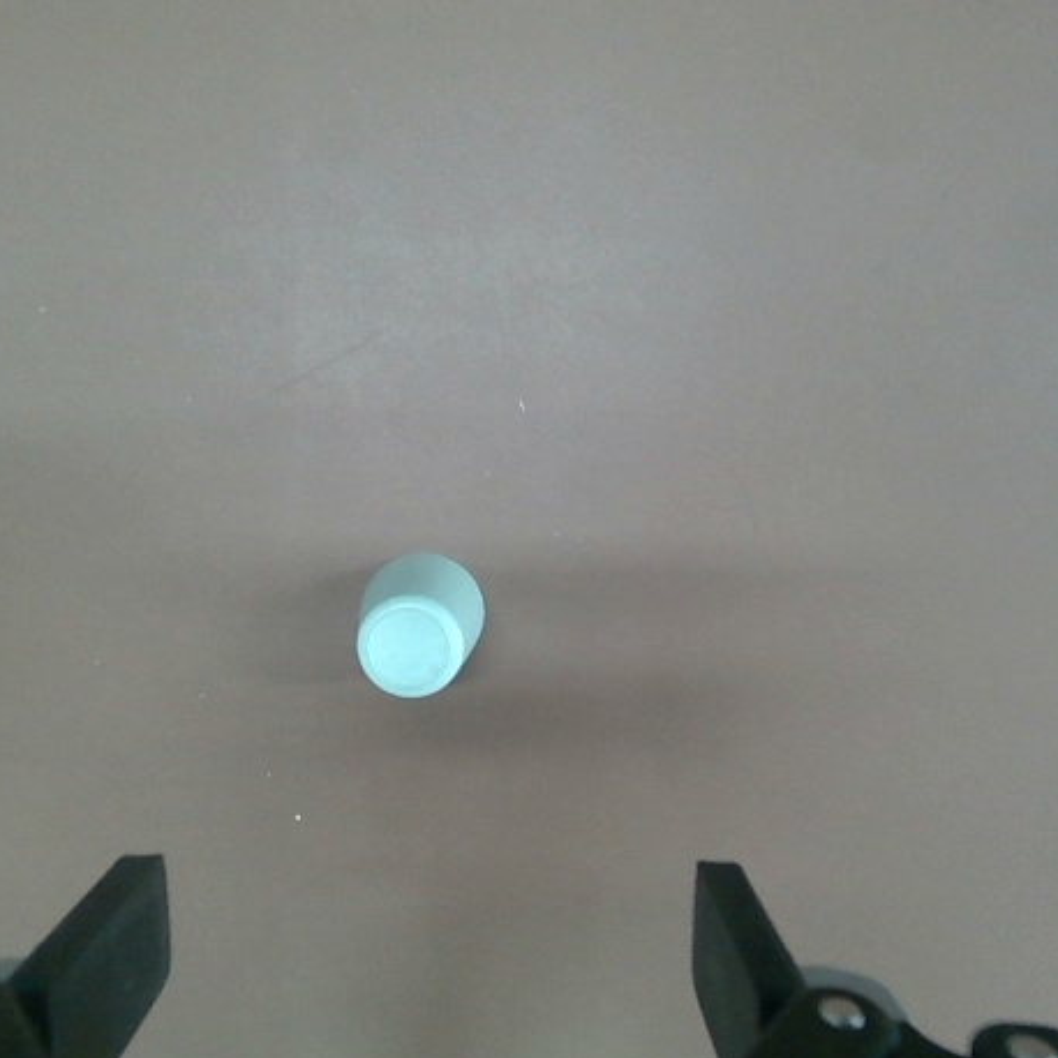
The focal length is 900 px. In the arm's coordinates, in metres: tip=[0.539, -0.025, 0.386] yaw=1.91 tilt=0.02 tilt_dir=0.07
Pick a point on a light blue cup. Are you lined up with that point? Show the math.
Light blue cup: pixel (426, 601)
Spot straight below the gripper: (480, 567)
Offset right in the image ≈ -0.027 m
Offset up in the image ≈ -0.005 m
Image right, in the arm's axes = (cos(yaw), sin(yaw)) = (cos(1.91), sin(1.91)) = (-0.333, 0.943)
Image up, in the arm's axes = (-sin(yaw), cos(yaw)) = (-0.943, -0.333)
Move = offset right * image right + offset up * image up = -0.027 * (-0.333, 0.943) + (-0.005) * (-0.943, -0.333) = (0.014, -0.024) m
Goal = tip + move = (0.539, -0.025) + (0.014, -0.024) = (0.553, -0.049) m
Distance to move = sqrt(0.014^2 + (-0.024)^2) = 0.028 m
Lined up (within 0.02 m)? 0.028 >= 0.02, so no
